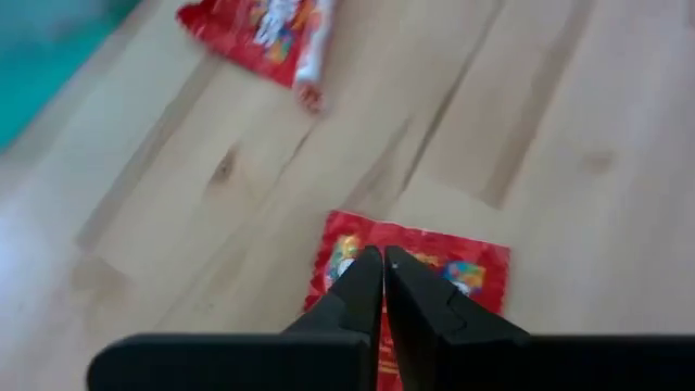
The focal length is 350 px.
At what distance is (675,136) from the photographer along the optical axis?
6.55 inches

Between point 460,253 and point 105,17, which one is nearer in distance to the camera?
point 460,253

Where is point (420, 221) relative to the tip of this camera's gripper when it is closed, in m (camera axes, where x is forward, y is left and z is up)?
(0.055, -0.023, 0.009)

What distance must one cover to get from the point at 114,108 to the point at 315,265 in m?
0.14

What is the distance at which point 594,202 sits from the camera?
16.1cm

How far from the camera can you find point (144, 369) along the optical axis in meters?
0.04

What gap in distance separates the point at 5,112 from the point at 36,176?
3.4cm

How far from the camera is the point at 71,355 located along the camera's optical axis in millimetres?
159

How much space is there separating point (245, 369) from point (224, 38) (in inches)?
7.52

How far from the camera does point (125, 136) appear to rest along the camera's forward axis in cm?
18.4

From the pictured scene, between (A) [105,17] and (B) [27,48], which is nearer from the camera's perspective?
(B) [27,48]

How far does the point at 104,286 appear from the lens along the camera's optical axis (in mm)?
166

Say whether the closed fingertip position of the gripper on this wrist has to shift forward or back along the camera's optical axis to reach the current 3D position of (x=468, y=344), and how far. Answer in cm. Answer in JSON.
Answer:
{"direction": "back", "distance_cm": 6.1}

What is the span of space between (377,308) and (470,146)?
12.6cm

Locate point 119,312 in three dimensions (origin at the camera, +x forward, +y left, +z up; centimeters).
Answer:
(16.2, 10.8, -5.3)

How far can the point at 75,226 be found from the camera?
0.570 ft

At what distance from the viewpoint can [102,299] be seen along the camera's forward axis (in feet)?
0.54

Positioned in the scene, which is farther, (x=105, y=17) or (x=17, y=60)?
(x=105, y=17)

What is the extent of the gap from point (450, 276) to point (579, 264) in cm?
5.9

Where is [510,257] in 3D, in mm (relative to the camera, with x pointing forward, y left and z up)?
(158, -72, -27)

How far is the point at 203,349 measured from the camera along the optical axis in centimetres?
3.5

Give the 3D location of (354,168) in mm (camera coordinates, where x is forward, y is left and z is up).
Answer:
(172, -2, 15)

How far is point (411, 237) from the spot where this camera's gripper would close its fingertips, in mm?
52

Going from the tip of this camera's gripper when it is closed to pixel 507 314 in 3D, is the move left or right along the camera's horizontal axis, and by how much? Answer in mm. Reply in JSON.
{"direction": "right", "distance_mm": 58}

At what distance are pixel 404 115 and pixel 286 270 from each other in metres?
0.10
